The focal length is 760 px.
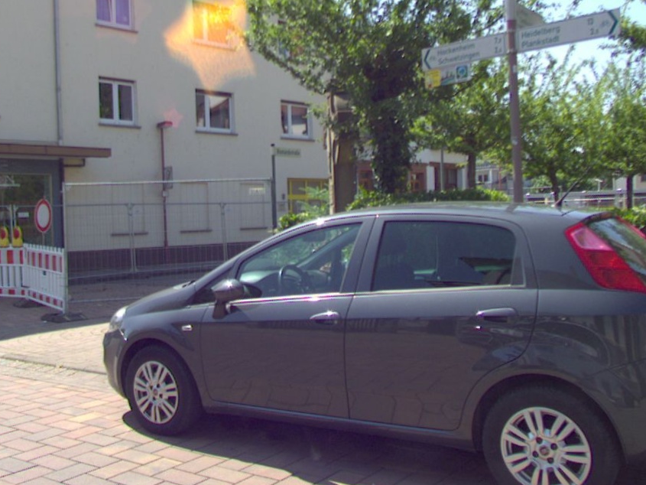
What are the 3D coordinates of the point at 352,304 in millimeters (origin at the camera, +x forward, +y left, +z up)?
(4288, -152, -335)

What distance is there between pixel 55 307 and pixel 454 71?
25.5 ft

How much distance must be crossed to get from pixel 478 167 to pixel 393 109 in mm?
7149

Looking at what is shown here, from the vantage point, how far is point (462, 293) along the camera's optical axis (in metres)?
3.98

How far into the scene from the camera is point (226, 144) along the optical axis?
2559cm

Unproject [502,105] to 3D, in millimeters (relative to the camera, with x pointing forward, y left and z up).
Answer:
(14755, -3297, 2501)

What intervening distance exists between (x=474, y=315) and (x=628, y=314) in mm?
676

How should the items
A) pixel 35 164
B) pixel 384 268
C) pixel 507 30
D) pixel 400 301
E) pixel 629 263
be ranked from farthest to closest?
pixel 35 164, pixel 507 30, pixel 384 268, pixel 400 301, pixel 629 263

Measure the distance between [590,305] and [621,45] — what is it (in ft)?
10.8

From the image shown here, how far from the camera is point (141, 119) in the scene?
22.7m

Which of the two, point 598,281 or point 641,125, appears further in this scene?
point 641,125

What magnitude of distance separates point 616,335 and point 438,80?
16.9 ft

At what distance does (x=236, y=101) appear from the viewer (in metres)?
26.0

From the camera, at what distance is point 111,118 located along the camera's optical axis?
83.6 feet

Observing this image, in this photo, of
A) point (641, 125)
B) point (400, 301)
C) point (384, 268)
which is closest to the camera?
point (400, 301)

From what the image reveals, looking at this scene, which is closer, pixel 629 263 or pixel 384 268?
pixel 629 263

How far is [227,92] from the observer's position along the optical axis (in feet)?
84.0

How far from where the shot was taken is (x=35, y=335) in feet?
31.9

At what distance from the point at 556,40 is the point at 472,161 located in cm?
868

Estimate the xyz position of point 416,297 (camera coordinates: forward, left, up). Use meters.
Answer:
(4.15, -0.48, -0.28)

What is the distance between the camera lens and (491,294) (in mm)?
3919

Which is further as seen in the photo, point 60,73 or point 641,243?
point 60,73

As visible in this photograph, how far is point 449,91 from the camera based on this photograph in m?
8.21
